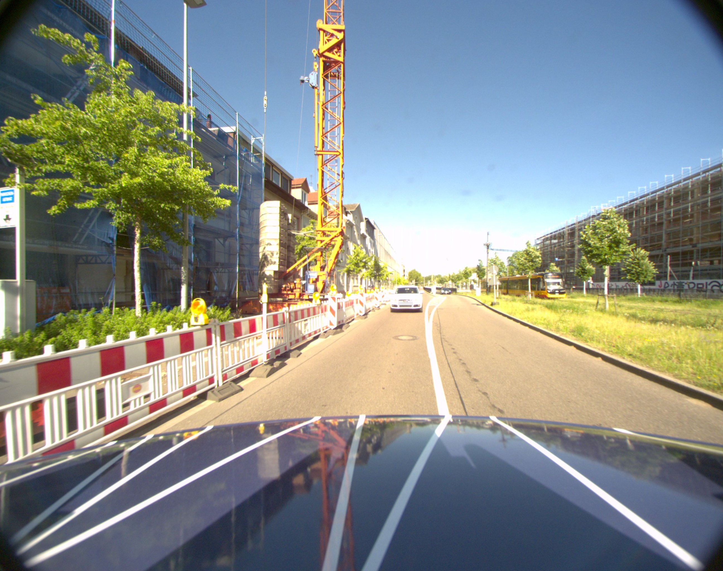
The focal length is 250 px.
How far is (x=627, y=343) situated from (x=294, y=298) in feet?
37.2

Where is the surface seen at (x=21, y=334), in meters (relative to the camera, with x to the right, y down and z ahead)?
(-6.30, 0.85, 4.68)

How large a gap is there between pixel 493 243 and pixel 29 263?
138 ft

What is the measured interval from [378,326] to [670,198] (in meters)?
68.5

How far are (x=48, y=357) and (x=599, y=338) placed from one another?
12.5 m

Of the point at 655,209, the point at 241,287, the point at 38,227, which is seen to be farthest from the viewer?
the point at 655,209

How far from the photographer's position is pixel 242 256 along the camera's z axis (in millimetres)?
15312

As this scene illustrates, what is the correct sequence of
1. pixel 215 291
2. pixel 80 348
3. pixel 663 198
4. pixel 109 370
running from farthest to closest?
pixel 663 198 → pixel 215 291 → pixel 80 348 → pixel 109 370

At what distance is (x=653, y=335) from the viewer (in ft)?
24.4

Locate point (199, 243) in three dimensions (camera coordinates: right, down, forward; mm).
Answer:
(-6578, -1789, 10229)

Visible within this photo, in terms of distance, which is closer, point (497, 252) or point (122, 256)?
point (122, 256)

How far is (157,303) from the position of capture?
8.60 meters

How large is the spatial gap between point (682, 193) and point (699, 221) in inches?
216

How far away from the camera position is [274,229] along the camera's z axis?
10722 mm

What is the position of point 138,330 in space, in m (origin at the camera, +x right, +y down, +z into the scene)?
(-5.14, 0.96, 5.81)

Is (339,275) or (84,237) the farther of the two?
(339,275)

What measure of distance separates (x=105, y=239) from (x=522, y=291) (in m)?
43.2

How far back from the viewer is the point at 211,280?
12.8 metres

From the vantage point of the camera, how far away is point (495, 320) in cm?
1217

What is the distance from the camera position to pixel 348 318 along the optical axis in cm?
1076

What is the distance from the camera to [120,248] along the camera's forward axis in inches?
339

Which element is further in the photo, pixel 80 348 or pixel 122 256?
pixel 122 256

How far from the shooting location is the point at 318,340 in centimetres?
774
